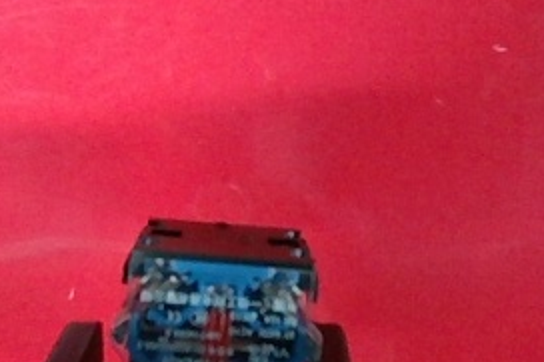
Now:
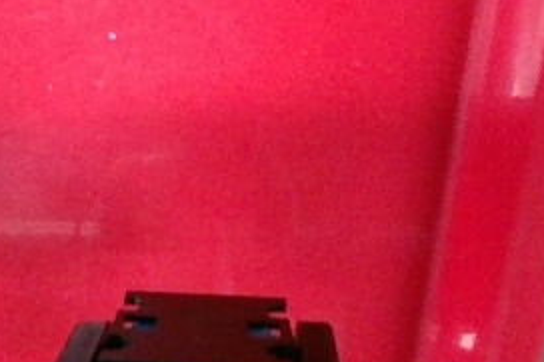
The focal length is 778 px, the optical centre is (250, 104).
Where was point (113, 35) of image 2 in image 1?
[491, 46]
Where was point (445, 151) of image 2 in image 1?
out of view
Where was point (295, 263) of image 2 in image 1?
out of view
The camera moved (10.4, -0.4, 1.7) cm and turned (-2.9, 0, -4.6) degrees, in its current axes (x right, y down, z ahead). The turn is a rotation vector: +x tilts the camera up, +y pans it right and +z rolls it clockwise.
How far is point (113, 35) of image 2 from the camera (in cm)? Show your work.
In image 1: (491, 46)
Lens distortion: small
Corrected for the turn = (491, 46) rotated by (2.9, 0, 4.6) degrees = (498, 26)
Parallax in x = 498 − 113 = 385 px
Pixels from centre = 498 − 250 = 248 px
Depth = (focal length × move right − pixels from centre × move ahead) / parallax = (778 × 10.4 − 248 × 1.7) / 385 = (8091.2 − 421.6) / 385 = 7669.6 / 385 = 19.9 cm
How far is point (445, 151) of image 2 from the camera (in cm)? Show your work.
In image 1: out of view, so can't triangulate
Depth by eye ≈ 21.0 cm
